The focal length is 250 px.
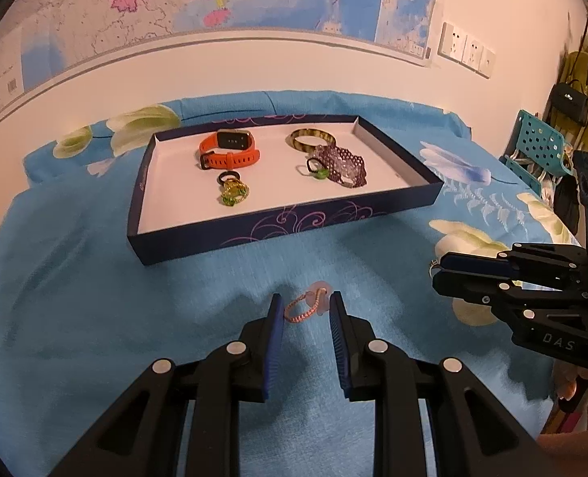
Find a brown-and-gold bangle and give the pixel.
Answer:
(313,138)

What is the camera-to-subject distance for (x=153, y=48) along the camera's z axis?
238 millimetres

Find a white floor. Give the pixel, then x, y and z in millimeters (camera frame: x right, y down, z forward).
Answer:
(282, 186), at (-11, -51, 242)

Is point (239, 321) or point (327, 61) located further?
point (327, 61)

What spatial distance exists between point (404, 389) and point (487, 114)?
0.861m

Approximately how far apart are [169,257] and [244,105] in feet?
0.921

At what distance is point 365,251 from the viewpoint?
0.195 m

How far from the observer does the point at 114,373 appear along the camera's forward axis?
0.348 ft

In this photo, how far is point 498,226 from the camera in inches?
9.25

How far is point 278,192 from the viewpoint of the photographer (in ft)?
0.771

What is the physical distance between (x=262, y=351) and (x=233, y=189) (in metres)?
0.169

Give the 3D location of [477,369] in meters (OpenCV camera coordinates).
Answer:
(0.130, 0.095, 0.124)

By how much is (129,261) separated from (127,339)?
0.216 feet

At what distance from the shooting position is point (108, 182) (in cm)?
22.7

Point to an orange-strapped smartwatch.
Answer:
[228, 151]

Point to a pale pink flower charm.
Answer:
(310, 301)

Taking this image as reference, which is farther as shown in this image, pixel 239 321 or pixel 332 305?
pixel 239 321

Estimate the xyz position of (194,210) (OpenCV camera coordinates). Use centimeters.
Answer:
(-8.9, -2.5, 20.9)

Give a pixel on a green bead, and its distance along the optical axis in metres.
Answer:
(317,169), 0.253 metres

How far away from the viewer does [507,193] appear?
30.2 centimetres

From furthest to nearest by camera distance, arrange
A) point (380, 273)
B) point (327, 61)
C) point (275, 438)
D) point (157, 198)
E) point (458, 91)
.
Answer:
point (458, 91) > point (327, 61) > point (157, 198) > point (380, 273) > point (275, 438)

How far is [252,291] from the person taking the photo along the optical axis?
6.37 inches
